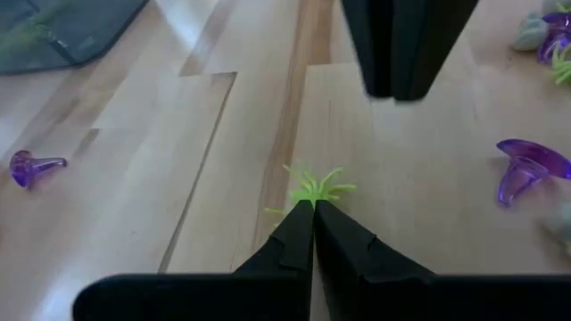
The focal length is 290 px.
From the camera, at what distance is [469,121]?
124 mm

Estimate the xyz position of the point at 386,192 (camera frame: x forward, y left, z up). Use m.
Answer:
(0.113, -0.039, -0.011)

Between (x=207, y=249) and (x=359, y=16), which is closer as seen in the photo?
(x=359, y=16)

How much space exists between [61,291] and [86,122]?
107 millimetres

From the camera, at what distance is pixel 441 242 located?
9.8 centimetres

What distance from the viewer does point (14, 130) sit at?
0.192 meters

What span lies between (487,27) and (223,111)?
15.2cm

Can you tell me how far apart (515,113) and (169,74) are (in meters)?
0.193

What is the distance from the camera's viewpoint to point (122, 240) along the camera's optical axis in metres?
0.125

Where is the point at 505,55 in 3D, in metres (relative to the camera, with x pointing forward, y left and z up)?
(0.142, -0.108, 0.053)

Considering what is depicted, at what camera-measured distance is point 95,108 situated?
18.8 centimetres

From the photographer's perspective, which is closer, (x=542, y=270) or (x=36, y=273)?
(x=542, y=270)

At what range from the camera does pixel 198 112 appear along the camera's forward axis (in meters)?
0.164

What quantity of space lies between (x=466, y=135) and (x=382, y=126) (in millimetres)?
34

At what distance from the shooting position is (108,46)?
0.231 metres

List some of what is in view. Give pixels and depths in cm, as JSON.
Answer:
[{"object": "purple trinket", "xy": [526, 165], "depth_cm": 10.5}, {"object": "lime spider", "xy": [314, 187], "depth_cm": 12.0}]

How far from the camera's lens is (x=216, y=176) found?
13.5 cm

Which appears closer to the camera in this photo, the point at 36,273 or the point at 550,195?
the point at 550,195
